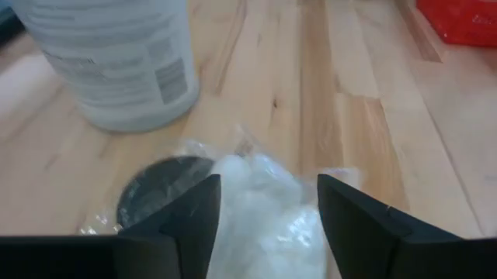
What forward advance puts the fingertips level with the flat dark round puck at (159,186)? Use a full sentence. The forward offset of the flat dark round puck at (159,186) from the gripper's fingertips along the gripper's axis is 5 centimeters.
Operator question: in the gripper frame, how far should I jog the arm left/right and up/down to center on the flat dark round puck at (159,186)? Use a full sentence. Aligning the claw with the flat dark round puck at (159,186) in gripper coordinates takes 7 centimeters left and 3 centimeters down.
